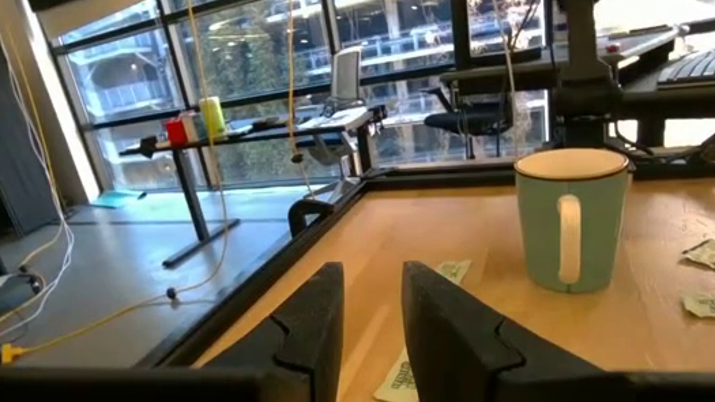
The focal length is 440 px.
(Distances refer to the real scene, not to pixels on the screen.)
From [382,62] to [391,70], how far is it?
0.090 meters

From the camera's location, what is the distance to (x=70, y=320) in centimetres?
233.6

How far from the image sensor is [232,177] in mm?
3838

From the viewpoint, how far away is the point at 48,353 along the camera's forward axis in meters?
2.059

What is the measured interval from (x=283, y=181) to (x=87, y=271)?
160.1 centimetres

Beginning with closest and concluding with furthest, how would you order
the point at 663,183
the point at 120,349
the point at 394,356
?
1. the point at 394,356
2. the point at 663,183
3. the point at 120,349

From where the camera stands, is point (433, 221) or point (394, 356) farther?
point (433, 221)

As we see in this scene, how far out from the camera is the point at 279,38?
334.6 cm

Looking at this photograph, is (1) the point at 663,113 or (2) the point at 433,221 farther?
(1) the point at 663,113

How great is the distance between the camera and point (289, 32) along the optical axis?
10.674 ft

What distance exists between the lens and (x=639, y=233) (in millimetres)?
517

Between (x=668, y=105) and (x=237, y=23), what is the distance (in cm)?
320.6

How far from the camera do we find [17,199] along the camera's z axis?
370.6 centimetres

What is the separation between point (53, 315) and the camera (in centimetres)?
242.3

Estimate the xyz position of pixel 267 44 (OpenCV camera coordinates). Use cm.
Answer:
(-70.1, -121.5, 339.5)

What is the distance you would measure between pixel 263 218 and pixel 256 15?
155.8cm

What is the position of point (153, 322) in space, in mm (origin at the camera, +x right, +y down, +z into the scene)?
(-1044, 619, 2181)

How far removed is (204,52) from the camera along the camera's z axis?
11.710 ft

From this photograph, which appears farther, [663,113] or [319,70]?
[319,70]

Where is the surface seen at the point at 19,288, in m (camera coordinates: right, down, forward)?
(-2.281, 0.588, 2.824)

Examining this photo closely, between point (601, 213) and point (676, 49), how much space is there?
1.188 m

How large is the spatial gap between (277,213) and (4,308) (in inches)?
73.37

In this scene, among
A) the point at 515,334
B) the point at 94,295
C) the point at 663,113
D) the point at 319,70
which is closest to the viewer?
the point at 515,334
